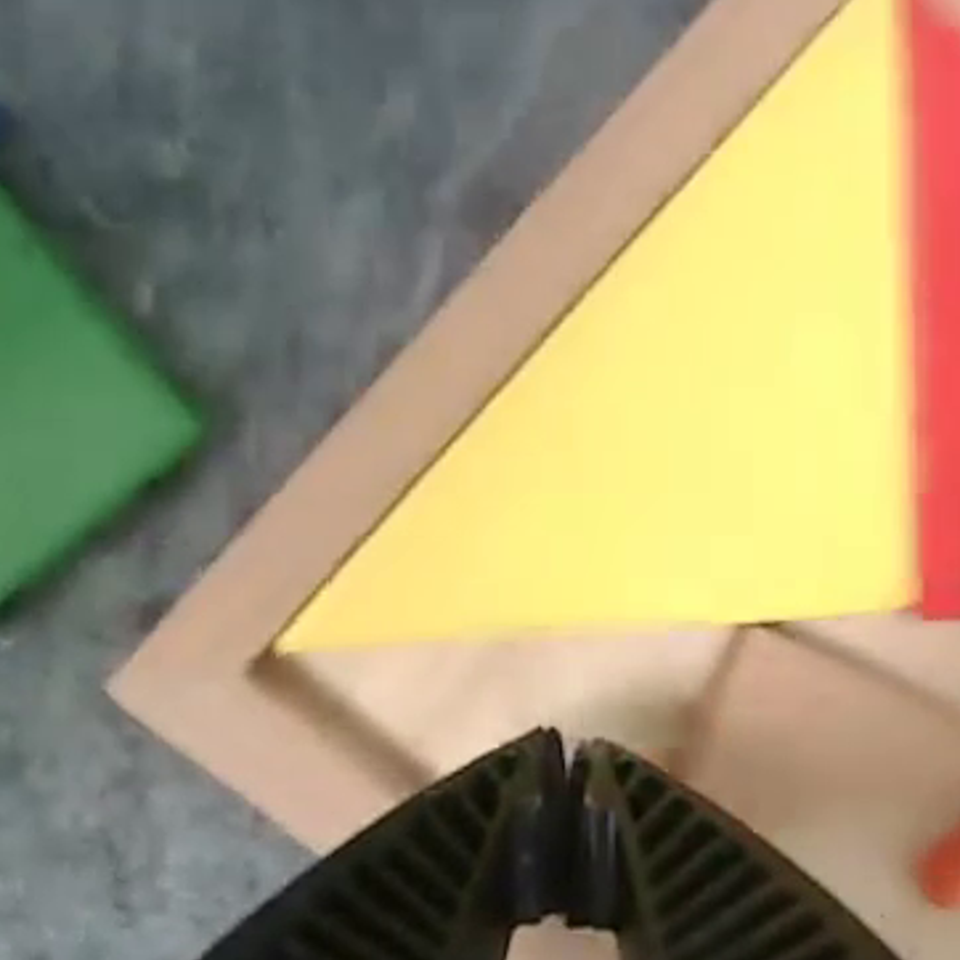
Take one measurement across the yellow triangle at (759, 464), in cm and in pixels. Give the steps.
Actual size ≈ 5.3 cm
Endpoints: (579, 303), (911, 600)
Size in the image = √((911 - 579)² + (600 - 303)²) = 445 px
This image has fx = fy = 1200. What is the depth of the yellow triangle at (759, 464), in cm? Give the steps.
Distance from the camera = focal length · actual size / size in the image = 1200 · 5.3 / 445 = 14.3 cm
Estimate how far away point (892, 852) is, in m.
0.153
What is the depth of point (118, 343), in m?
0.123
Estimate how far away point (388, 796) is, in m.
0.139
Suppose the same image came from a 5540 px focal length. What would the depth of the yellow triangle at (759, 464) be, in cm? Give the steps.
Distance from the camera = focal length · actual size / size in the image = 5540 · 5.3 / 445 = 66.0 cm
